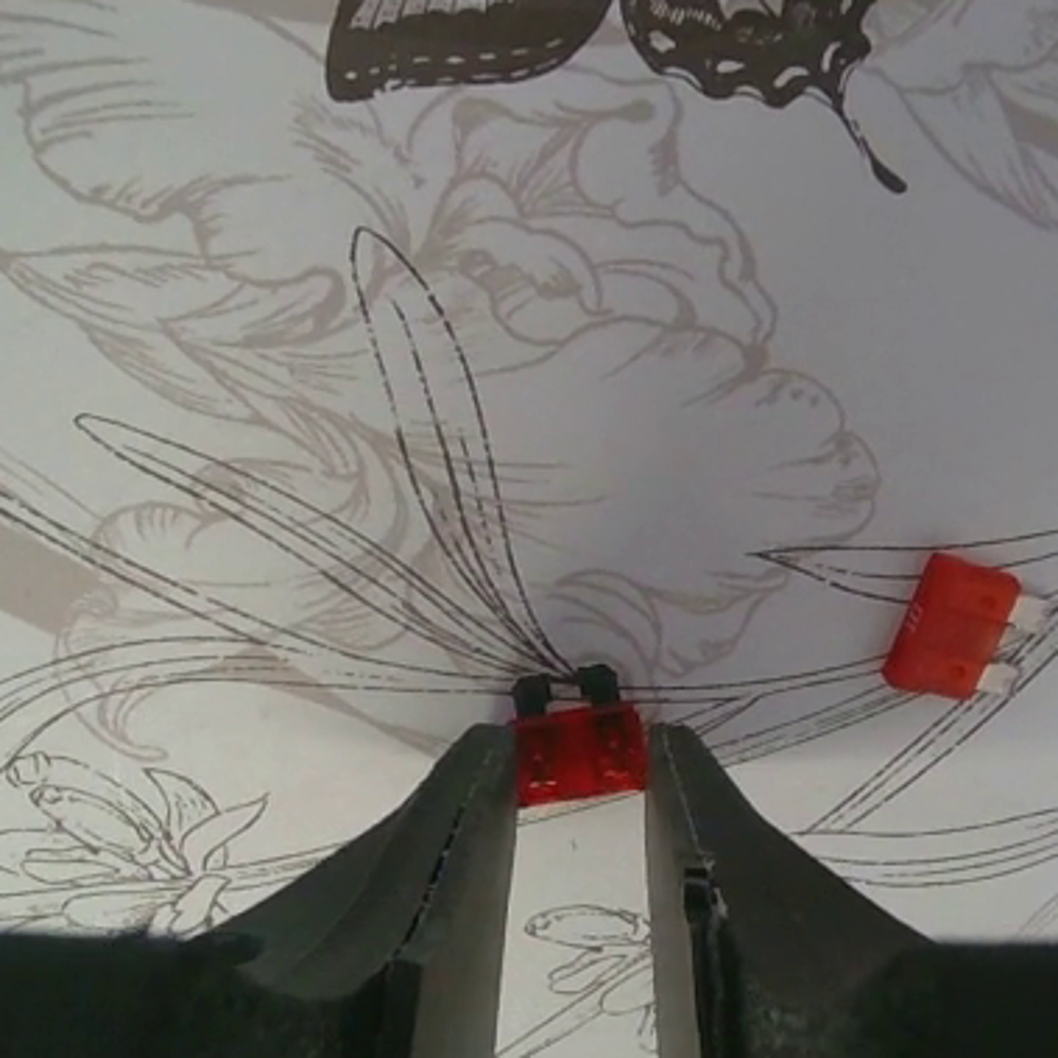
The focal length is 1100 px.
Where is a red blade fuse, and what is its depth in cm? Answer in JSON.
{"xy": [964, 604], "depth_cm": 14.5}
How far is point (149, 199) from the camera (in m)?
0.12
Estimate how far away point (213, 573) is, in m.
0.14
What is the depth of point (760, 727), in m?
0.15
